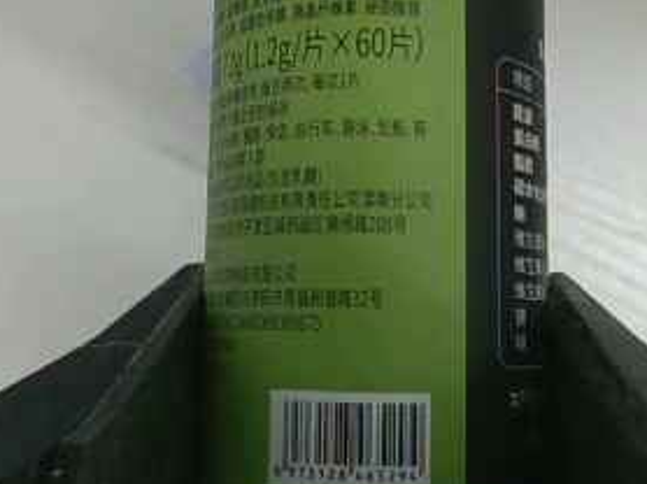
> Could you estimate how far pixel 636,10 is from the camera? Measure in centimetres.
31.7
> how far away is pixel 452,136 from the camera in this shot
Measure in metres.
0.107
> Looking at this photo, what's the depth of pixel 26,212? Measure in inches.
12.2
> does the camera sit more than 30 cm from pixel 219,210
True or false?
false
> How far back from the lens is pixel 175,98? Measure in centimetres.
31.6
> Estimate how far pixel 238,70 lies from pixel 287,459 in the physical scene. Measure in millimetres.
49
